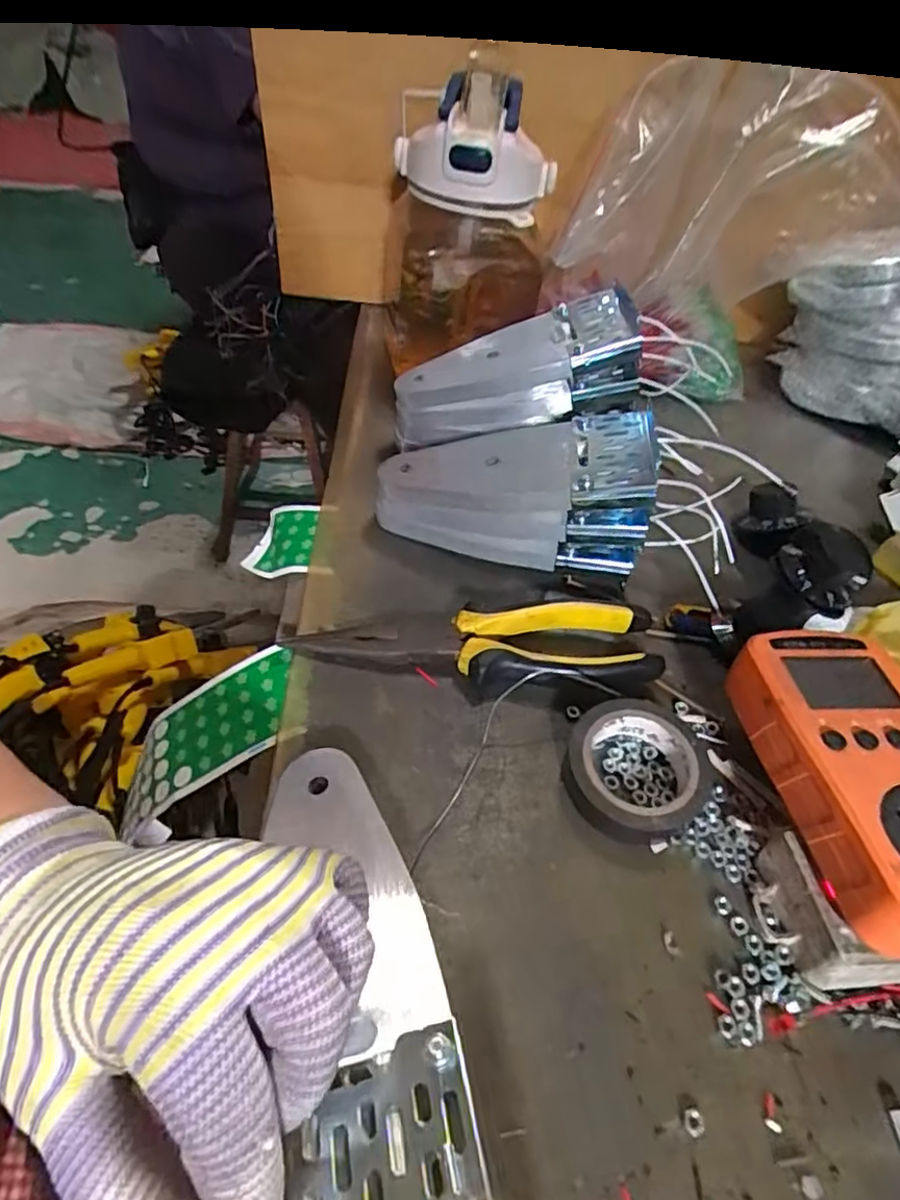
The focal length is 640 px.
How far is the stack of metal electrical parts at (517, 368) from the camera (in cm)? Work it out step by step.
Edges: (395, 418), (641, 336)
Actual span across the view ≈ 18.0 cm
Apparent span = √((641 - 395)² + (418 - 336)²) = 259 px
Depth = focal length × actual span / apparent span = 640 × 18.0 / 259 = 44.5 cm
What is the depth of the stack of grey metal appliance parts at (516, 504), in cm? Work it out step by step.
Edges: (377, 478), (655, 496)
Actual span across the view ≈ 16.8 cm
Apparent span = √((655 - 377)² + (496 - 478)²) = 279 px
Depth = focal length × actual span / apparent span = 640 × 16.8 / 279 = 38.5 cm
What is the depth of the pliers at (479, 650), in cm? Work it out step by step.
Edges: (283, 642), (645, 630)
Actual span across the view ≈ 19.0 cm
Apparent span = √((645 - 283)² + (642 - 630)²) = 362 px
Depth = focal length × actual span / apparent span = 640 × 19.0 / 362 = 33.6 cm
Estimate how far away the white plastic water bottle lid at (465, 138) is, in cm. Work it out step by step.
Edges: (476, 49), (478, 218)
Actual span across the view ≈ 11.9 cm
Apparent span = √((478 - 476)² + (218 - 49)²) = 169 px
Depth = focal length × actual span / apparent span = 640 × 11.9 / 169 = 45.1 cm
